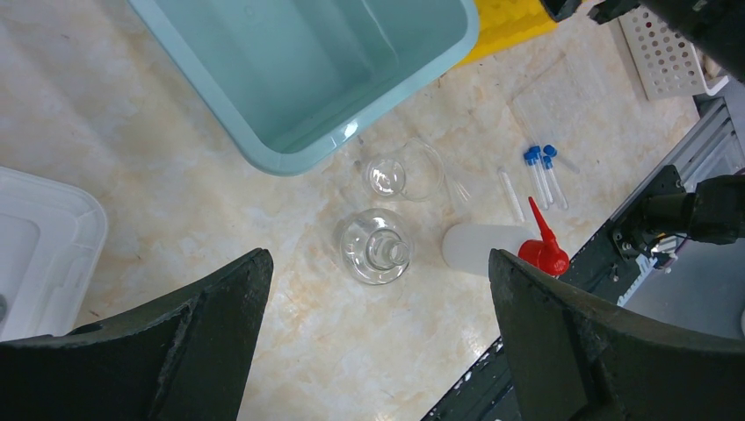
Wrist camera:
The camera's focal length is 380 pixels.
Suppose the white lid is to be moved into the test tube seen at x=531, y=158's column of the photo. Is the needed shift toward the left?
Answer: no
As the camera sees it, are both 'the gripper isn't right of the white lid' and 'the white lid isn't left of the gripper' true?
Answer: no
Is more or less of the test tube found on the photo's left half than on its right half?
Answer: less
